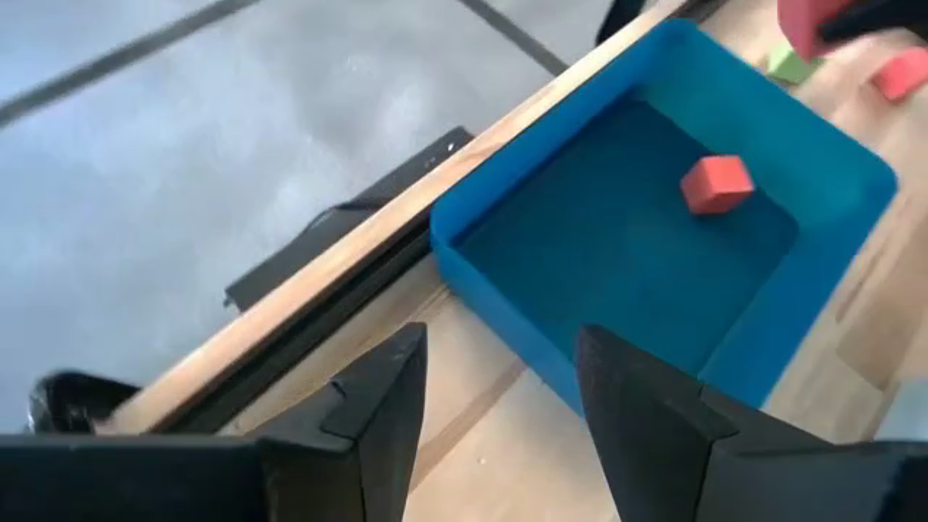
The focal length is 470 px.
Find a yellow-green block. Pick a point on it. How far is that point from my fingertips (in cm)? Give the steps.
Where the fingertips would meet: pixel (510, 347), depth ≈ 11.0 cm
Yellow-green block: pixel (790, 70), depth ≈ 40.4 cm
Ahead = object depth - fingertip depth = 40.4 - 11.0 = 29.4 cm
Right of the fingertips ≈ 27.2 cm
Down from the fingertips ≈ -18.9 cm
Distance = sqrt(ahead^2 + right^2 + down^2) = sqrt(29.4^2 + 27.2^2 + (-18.9)^2) = 44.3 cm
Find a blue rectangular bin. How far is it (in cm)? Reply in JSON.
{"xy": [572, 244], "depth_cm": 32.0}
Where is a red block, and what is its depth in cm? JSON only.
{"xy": [717, 186], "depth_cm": 31.9}
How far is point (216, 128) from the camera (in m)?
1.30
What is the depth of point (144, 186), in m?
1.21
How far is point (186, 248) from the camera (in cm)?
115.9
